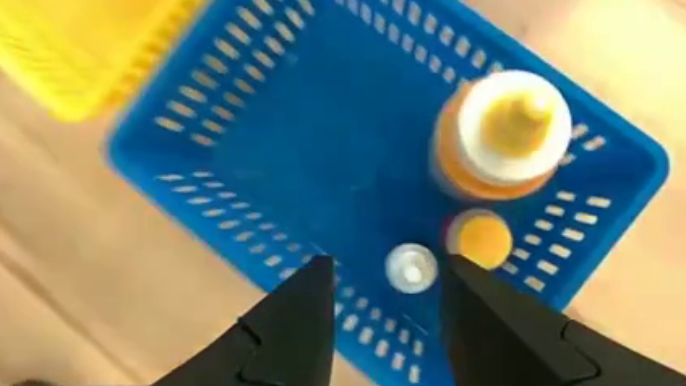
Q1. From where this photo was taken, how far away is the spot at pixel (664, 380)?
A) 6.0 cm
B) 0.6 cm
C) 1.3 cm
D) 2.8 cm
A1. A

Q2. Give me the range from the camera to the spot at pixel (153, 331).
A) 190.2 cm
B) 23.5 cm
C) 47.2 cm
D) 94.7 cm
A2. B

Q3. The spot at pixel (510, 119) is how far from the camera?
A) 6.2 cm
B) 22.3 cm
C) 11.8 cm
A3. C

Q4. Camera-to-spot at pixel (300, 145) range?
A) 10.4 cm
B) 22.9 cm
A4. B

